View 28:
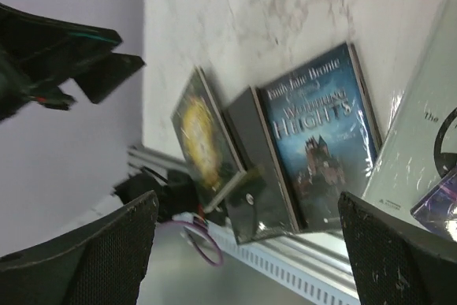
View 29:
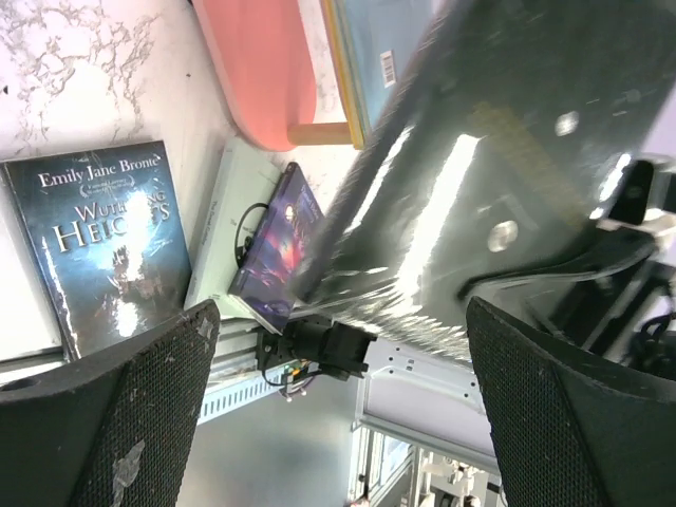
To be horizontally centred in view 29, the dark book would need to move right.
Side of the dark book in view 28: right.
